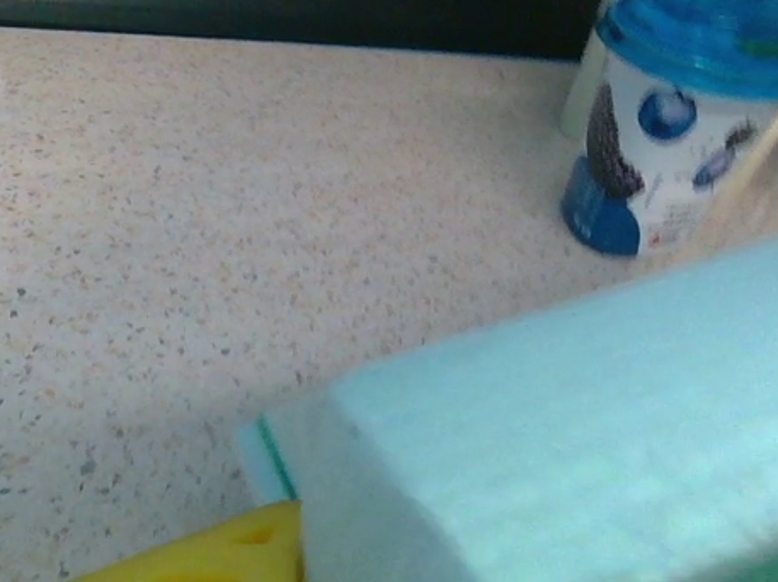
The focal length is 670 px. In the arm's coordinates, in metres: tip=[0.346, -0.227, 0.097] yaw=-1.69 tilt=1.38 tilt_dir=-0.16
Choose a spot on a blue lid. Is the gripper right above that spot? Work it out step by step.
Blue lid: pixel (714, 31)
Spot straight below the gripper: below the picture
Gap right in the picture ≈ 0.146 m
Gap up in the picture ≈ 0.222 m
Picture right, in the arm's axes = (cos(yaw), sin(yaw)) = (cos(-1.69), sin(-1.69)) = (-0.119, -0.993)
Picture up, in the arm's axes = (-sin(yaw), cos(yaw)) = (0.993, -0.119)
Move = gap right × picture right + gap up × picture up = 0.146 × (-0.119, -0.993) + 0.222 × (0.993, -0.119) = (0.203, -0.171) m
Goal = tip + move = (0.346, -0.227) + (0.203, -0.171) = (0.549, -0.398) m
Length of the move = √(0.203² + (-0.171)²) = 0.265 m
Lined up (within 0.02 m)? 0.265 ≥ 0.02, so no
